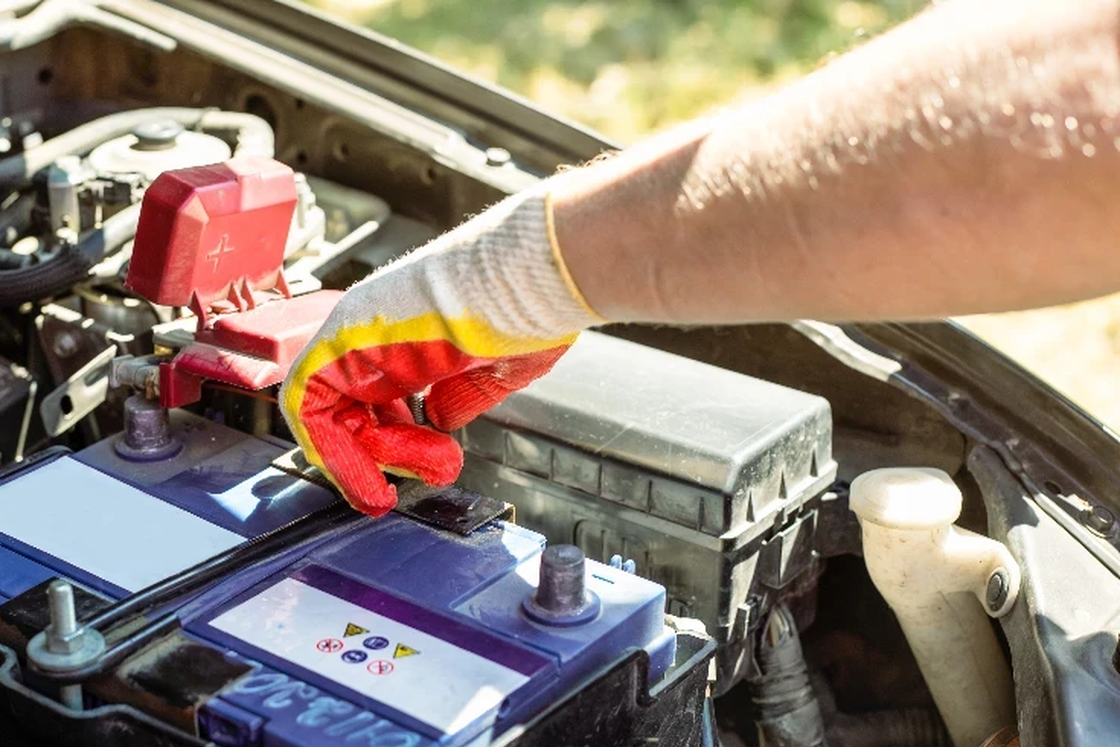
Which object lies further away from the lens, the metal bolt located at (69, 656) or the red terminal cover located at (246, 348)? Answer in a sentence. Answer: My answer is the red terminal cover.
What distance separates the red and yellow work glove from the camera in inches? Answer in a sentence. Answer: Its depth is about 30.5 inches.
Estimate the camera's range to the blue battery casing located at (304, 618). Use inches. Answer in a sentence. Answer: The blue battery casing located at (304, 618) sits about 29.0 inches away.
